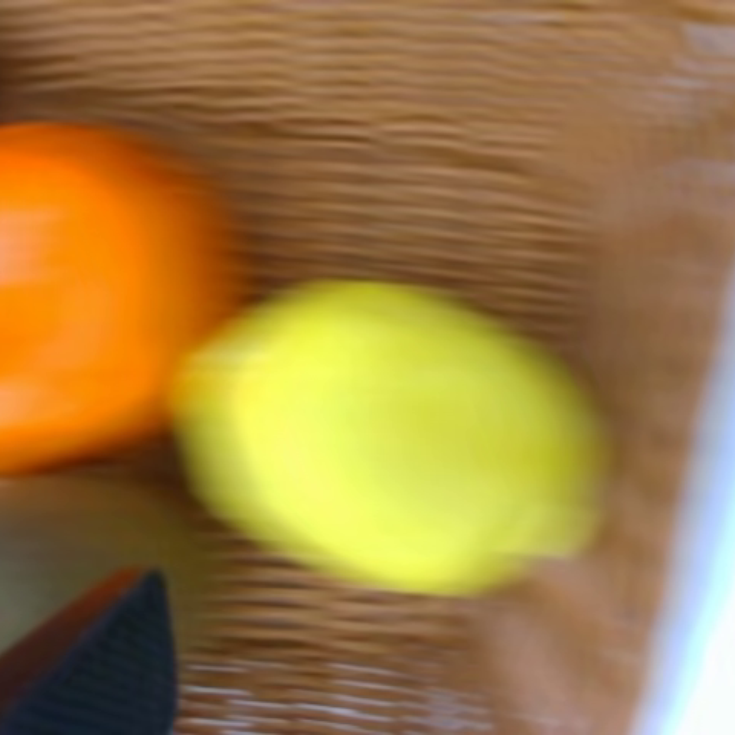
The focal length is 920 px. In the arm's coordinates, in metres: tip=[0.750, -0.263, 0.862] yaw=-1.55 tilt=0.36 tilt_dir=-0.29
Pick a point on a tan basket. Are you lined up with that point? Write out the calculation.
Tan basket: at (544, 160)
Going straight down, the gripper lands at: (428, 465)
Error right in the image ≈ 0.031 m
Error up in the image ≈ 0.079 m
Image right, in the arm's axes = (cos(yaw), sin(yaw)) = (cos(-1.55), sin(-1.55)) = (0.021, -1.000)
Image up, in the arm's axes = (-sin(yaw), cos(yaw)) = (1.000, 0.021)
Move = error right × image right + error up × image up = 0.031 × (0.021, -1.000) + 0.079 × (1.000, 0.021) = (0.080, -0.029) m
Goal = tip + move = (0.750, -0.263) + (0.080, -0.029) = (0.830, -0.292) m
Length of the move = √(0.080² + (-0.029)²) = 0.085 m
Lined up (within 0.02 m)? 0.085 ≥ 0.02, so no
